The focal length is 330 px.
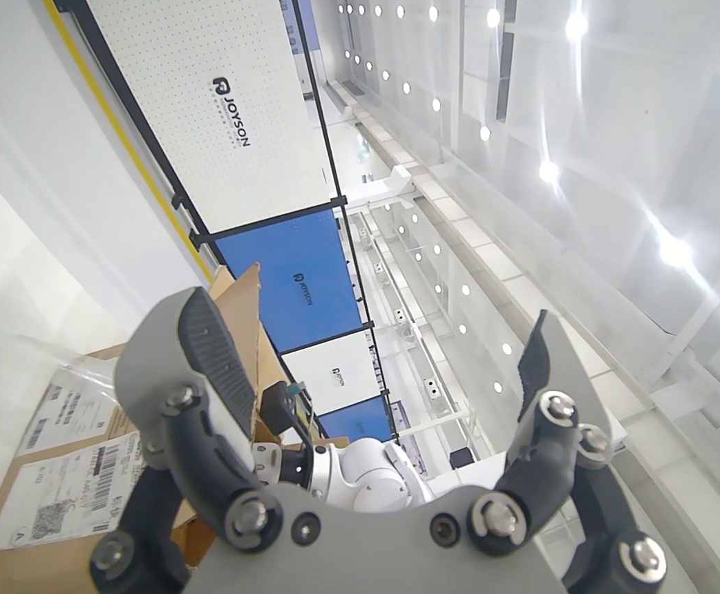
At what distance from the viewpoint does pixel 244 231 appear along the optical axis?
8.607 feet

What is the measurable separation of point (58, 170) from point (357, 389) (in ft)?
11.817

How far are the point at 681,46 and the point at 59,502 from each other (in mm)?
5109

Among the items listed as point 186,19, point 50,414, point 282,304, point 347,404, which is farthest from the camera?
point 347,404

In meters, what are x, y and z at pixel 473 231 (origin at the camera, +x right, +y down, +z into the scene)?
(2.461, -1.430, 7.040)

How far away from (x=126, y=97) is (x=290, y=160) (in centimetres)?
100.2

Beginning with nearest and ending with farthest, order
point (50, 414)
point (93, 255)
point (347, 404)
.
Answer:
point (50, 414) → point (93, 255) → point (347, 404)

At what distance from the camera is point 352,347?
375.5 centimetres

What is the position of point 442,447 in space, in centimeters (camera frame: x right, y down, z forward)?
(158.1, 288.8, 621.5)

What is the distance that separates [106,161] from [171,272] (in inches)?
26.48

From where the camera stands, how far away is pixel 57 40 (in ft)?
4.857

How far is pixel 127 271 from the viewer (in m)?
1.622

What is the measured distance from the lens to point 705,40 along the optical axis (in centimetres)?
262.4

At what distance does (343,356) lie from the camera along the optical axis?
3.806 meters

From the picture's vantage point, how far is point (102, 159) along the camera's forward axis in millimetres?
1664

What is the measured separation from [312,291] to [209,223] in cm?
106.7

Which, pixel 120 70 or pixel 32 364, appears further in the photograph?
pixel 120 70

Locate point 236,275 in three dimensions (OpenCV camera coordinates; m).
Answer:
(-1.065, -0.183, 2.888)

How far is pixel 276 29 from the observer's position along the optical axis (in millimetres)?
1838

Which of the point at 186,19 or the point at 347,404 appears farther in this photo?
the point at 347,404

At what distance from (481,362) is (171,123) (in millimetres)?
6882

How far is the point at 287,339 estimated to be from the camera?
11.413 feet
